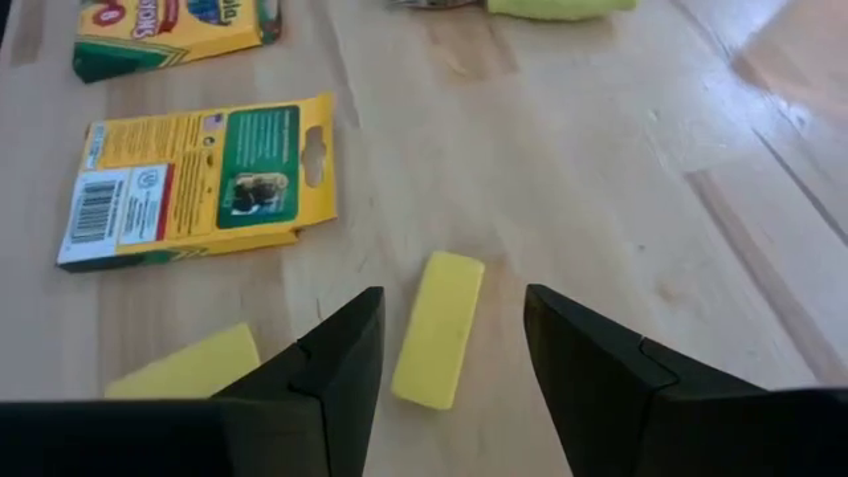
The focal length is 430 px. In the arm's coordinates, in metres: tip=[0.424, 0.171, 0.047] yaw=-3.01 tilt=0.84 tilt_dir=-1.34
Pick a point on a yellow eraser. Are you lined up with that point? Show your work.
Yellow eraser: at (425, 382)
Going straight down, the gripper lands at: (467, 353)
Offset right in the image ~ -0.015 m
Offset up in the image ~ -0.010 m
Image right, in the arm's axes = (cos(yaw), sin(yaw)) = (cos(-3.01), sin(-3.01)) = (-0.991, -0.131)
Image up, in the arm's axes = (-sin(yaw), cos(yaw)) = (0.131, -0.991)
Move = offset right * image right + offset up * image up = -0.015 * (-0.991, -0.131) + (-0.010) * (0.131, -0.991) = (0.014, 0.012) m
Target = tip + move = (0.424, 0.171) + (0.014, 0.012) = (0.438, 0.183) m
Length of the move = sqrt(0.014**2 + 0.012**2) = 0.018 m
Lined up (within 0.02 m)? 0.018 < 0.02, so yes
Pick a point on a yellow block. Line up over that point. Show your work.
Yellow block: at (190, 375)
Going straight down, the gripper lands at: (467, 353)
Offset right in the image ~ -0.095 m
Offset up in the image ~ -0.010 m
Image right, in the arm's axes = (cos(yaw), sin(yaw)) = (cos(-3.01), sin(-3.01)) = (-0.991, -0.131)
Image up, in the arm's axes = (-sin(yaw), cos(yaw)) = (0.131, -0.991)
Move = offset right * image right + offset up * image up = -0.095 * (-0.991, -0.131) + (-0.010) * (0.131, -0.991) = (0.093, 0.022) m
Target = tip + move = (0.424, 0.171) + (0.093, 0.022) = (0.517, 0.193) m
Length of the move = sqrt(0.093**2 + 0.022**2) = 0.096 m
Already lined up (within 0.02 m)? 0.096 >= 0.02, so no
